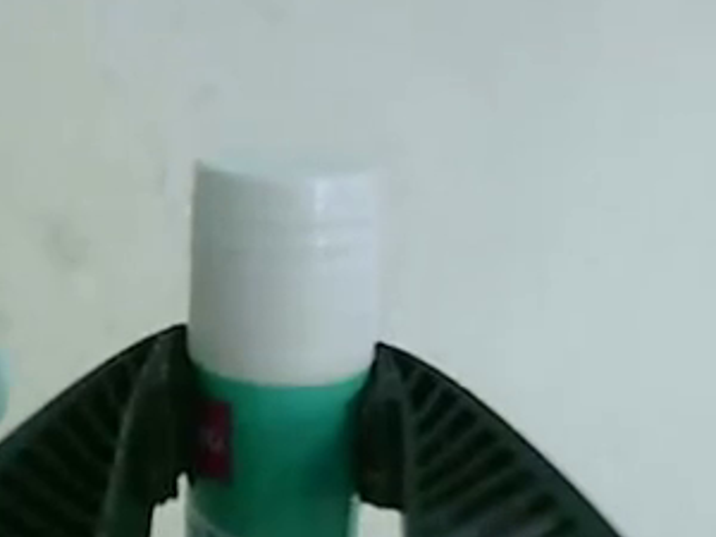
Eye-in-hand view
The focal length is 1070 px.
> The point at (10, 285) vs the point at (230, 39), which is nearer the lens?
the point at (10, 285)
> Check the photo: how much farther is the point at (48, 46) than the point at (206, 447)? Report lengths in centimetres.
18.2 centimeters
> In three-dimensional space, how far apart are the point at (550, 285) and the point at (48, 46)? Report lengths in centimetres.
17.2 centimeters
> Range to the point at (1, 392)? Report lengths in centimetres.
27.5 centimeters
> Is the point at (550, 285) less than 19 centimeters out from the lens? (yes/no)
no
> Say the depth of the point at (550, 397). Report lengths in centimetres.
33.2 centimeters
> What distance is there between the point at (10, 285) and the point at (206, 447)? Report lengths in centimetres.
17.4 centimeters
